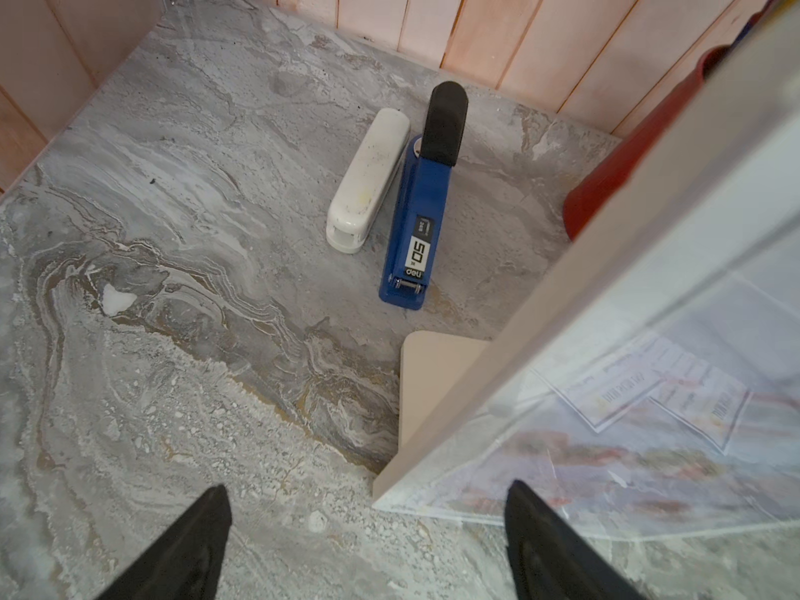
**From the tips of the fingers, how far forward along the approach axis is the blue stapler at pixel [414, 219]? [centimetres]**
15.7 cm

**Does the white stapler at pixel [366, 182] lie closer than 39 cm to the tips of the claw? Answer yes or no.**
yes

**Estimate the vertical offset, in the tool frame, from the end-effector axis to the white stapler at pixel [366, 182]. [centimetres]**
up 5.5 cm

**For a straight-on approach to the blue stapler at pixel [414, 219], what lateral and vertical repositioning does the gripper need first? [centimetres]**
right 3.2 cm, then up 3.6 cm

